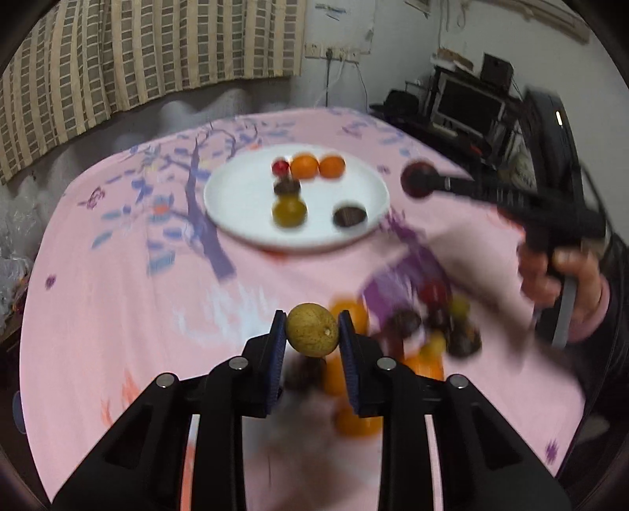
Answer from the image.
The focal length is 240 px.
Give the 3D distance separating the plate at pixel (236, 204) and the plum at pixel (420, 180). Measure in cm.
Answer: Roughly 23.6 centimetres.
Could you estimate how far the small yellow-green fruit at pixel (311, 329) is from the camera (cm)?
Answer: Roughly 10.7 centimetres.
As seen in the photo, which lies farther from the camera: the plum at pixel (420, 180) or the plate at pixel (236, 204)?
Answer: The plate.
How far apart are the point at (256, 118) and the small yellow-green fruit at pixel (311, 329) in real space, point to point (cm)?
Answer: Roughly 64.9 centimetres.
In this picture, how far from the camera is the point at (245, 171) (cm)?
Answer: Roughly 36.2 centimetres.
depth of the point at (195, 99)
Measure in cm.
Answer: Roughly 75.7 centimetres.
